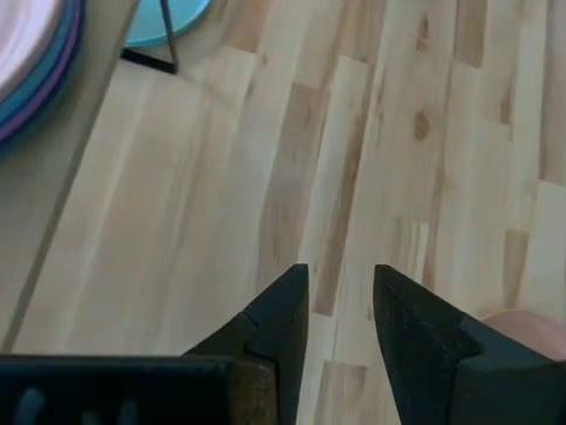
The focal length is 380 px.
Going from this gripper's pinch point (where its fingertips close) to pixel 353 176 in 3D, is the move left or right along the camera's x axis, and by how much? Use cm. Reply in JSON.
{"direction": "right", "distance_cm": 5.6}

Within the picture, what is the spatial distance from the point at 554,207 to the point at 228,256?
0.382 meters

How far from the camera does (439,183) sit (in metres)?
0.411

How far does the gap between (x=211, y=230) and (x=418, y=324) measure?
1.008ft

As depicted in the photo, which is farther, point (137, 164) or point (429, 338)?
point (137, 164)

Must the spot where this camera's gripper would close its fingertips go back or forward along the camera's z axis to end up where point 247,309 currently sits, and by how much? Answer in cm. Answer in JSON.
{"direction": "back", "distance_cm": 3.3}

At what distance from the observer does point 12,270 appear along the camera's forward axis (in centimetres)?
20.0

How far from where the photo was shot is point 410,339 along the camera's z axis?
0.251 feet

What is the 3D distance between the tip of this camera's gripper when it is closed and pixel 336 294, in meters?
0.271

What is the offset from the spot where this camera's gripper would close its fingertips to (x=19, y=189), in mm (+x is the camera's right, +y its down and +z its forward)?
(-155, -32, 100)

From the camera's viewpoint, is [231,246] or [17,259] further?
[231,246]

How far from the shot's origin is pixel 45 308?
332 mm

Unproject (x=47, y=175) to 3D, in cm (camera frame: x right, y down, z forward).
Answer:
(-12.5, -2.0, 21.2)

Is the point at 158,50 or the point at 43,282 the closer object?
the point at 43,282

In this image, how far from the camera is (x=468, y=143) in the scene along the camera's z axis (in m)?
0.428

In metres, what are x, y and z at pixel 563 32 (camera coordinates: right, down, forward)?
(0.378, -0.243, 0.485)

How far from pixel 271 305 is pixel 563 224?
0.482m

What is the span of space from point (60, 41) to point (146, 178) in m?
0.180

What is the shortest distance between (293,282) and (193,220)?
288mm

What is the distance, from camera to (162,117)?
380 mm

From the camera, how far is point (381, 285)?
0.318 ft

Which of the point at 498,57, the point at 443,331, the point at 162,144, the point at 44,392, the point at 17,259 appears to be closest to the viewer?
the point at 44,392

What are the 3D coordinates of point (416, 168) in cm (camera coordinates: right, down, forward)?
(14.8, -4.9, 41.1)

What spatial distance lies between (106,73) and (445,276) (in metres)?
0.350

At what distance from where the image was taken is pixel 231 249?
0.364 m

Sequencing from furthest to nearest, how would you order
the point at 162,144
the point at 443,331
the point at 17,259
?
the point at 162,144, the point at 17,259, the point at 443,331

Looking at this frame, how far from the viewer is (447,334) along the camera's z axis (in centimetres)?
6.5
